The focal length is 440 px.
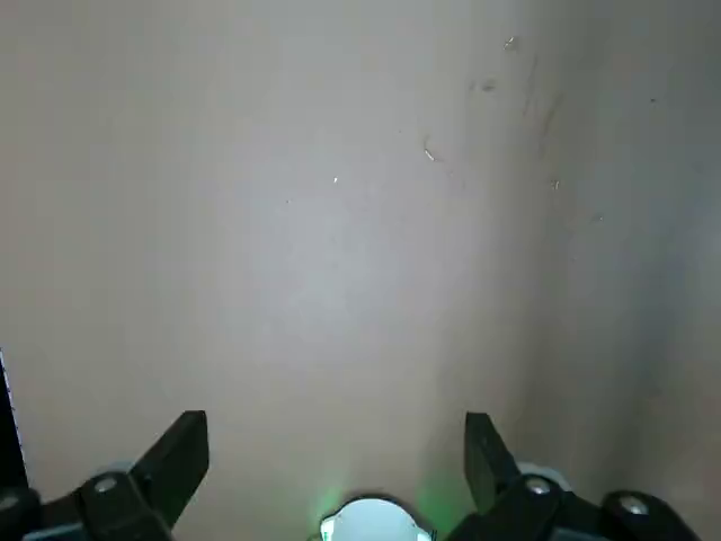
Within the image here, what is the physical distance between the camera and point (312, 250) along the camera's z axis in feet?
2.043

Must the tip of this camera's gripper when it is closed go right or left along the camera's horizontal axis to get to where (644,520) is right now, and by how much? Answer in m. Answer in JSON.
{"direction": "right", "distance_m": 0.063}

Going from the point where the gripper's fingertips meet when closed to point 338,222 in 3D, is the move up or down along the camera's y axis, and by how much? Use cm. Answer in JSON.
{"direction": "up", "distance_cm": 12.6}

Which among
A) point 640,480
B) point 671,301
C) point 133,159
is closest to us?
point 671,301

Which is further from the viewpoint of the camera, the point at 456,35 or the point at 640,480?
the point at 640,480

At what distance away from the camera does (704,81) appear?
50.2 cm

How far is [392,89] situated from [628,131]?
0.957ft

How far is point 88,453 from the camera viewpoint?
0.789 m

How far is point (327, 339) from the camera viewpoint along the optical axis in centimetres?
66.0

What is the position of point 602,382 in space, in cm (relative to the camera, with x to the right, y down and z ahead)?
(34.5, 15.2, 62.4)

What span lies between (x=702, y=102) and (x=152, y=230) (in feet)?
2.410

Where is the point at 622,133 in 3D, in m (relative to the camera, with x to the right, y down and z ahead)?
(0.317, -0.175, 0.528)

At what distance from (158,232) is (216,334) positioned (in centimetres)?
17.6

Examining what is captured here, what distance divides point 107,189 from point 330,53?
0.377 m

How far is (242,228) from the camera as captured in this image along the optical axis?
24.62 inches

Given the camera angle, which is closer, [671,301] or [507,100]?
[507,100]

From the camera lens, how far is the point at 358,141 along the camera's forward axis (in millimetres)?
571

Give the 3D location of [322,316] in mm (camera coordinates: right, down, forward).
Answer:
(-59, 58, 650)

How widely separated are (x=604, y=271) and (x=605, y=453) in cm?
29.0

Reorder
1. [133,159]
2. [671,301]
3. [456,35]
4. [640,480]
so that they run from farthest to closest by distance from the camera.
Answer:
[640,480] > [133,159] > [671,301] > [456,35]

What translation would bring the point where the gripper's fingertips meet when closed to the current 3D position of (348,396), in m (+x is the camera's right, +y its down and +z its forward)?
(-0.013, 0.136, 0.528)

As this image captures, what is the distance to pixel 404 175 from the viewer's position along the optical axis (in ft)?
1.891

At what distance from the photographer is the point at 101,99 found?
0.596m

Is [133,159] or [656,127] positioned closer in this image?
[656,127]

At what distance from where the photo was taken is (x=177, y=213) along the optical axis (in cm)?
63.2

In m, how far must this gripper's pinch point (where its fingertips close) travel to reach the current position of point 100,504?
0.081

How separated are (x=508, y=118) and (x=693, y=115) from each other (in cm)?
21.2
